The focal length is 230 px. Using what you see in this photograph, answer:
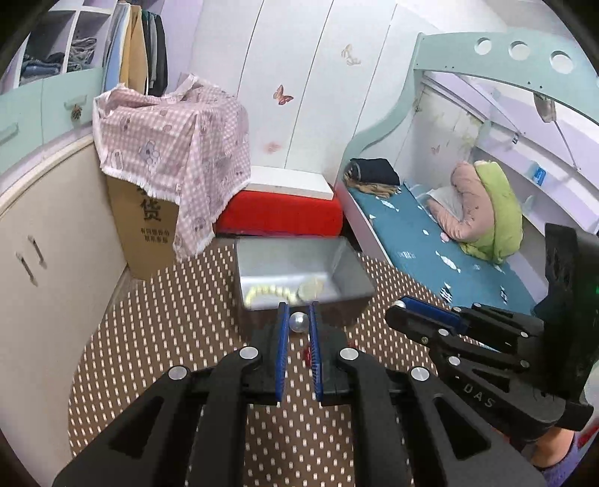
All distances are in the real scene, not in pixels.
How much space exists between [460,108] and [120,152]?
2205 mm

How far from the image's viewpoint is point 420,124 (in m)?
1.377

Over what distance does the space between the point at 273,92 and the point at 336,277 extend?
135.6 cm

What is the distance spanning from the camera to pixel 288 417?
0.182 meters

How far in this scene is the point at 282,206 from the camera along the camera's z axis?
4.367 ft

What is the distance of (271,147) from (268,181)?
314 millimetres

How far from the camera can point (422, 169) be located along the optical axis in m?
1.622

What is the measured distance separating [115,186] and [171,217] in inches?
11.81

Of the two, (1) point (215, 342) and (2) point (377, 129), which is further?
(2) point (377, 129)

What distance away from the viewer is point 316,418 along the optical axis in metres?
0.185

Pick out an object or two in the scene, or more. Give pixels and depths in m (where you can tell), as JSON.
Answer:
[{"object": "pale bead bracelet", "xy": [273, 291]}, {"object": "dotted mat", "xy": [168, 337], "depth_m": 0.214}, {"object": "grey tray", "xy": [347, 270], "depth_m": 0.298}, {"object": "round pearl", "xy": [298, 321], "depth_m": 0.125}]

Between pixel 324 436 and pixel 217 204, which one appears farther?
pixel 217 204

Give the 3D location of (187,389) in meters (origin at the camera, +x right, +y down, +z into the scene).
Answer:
(-0.034, 0.041, 0.054)

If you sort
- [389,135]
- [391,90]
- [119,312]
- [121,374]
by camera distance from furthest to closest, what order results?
[389,135] > [391,90] > [119,312] > [121,374]

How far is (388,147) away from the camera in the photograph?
149.2 cm

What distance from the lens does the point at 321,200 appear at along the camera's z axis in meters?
1.357

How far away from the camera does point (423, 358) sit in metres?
0.257

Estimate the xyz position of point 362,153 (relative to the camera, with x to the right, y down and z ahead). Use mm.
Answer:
(441, -699, 1514)
